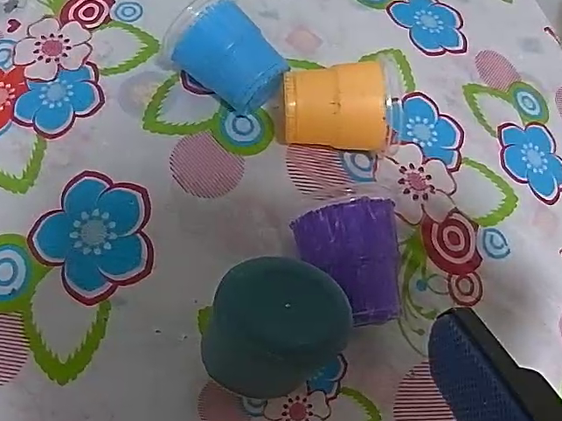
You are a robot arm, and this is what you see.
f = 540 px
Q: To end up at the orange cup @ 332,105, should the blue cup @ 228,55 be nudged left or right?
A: right
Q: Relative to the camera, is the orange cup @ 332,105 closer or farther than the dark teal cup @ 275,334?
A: farther
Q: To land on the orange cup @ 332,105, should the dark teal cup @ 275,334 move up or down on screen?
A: up
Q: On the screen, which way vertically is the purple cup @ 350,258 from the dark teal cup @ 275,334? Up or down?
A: up
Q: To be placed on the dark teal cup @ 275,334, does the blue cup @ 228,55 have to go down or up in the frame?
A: down
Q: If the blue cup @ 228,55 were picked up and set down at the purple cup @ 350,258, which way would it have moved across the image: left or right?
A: right
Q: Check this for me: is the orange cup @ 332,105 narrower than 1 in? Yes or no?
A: no
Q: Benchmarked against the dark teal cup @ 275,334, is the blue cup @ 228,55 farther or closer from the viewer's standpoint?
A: farther
